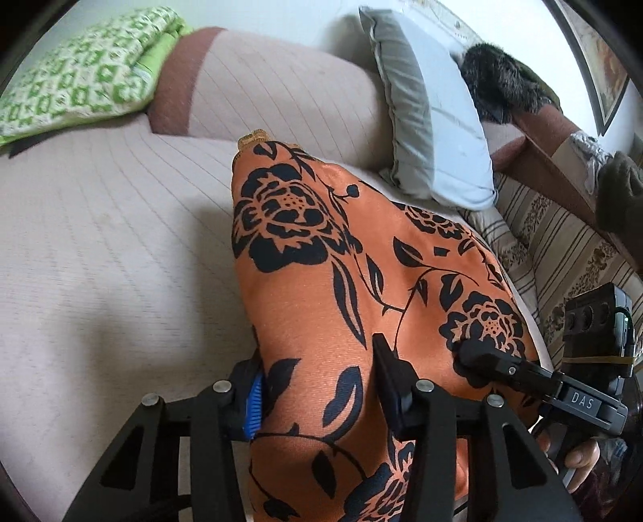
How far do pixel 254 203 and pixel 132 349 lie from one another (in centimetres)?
14.2

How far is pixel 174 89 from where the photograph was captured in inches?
10.52

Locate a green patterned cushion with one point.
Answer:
(80, 92)

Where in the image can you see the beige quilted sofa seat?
(101, 241)

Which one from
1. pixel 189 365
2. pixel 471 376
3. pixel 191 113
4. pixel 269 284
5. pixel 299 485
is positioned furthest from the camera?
pixel 191 113

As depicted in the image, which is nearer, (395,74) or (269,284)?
(269,284)

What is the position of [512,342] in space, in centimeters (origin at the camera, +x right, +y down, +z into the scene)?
(13.4, 4.8, 13.1)

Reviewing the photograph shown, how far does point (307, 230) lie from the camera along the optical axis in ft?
0.366

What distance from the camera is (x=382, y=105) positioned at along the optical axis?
1.354ft

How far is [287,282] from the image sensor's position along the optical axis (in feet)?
0.314

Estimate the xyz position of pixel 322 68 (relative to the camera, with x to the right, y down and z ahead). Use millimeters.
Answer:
(1, -390, 347)

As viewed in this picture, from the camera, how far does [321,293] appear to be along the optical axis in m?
0.096

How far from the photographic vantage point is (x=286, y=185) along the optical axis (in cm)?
12.9

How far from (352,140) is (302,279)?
1.438ft

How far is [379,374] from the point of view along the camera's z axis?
0.089m

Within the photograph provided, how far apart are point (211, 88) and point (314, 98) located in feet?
0.610

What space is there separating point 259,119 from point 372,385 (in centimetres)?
43.2

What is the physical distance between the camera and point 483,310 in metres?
0.147

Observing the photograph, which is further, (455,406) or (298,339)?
(298,339)

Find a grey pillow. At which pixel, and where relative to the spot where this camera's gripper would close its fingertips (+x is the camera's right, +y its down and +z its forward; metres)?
(426, 121), offset (0.195, -0.320, 0.233)
